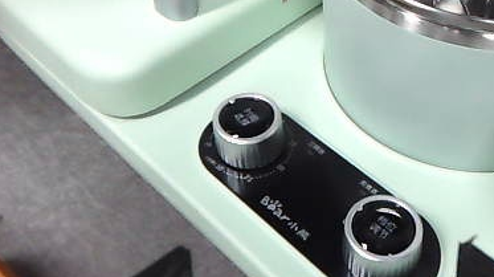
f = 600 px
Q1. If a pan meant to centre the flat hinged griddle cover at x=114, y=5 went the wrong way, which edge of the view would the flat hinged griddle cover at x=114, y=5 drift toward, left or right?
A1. left

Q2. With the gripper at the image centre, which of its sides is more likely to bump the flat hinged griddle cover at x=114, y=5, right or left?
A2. left

